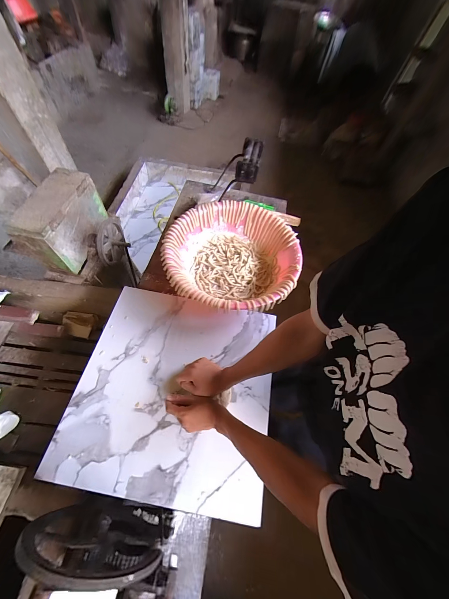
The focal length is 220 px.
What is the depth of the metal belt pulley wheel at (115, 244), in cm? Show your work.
Opposite edges: (111, 216), (111, 265)
Actual size: about 21.6 cm
Size in pixels = 265 - 216 = 49 px
Distance from the camera = focal length * actual size / size in pixels = 220 * 21.6 / 49 = 97.0 cm
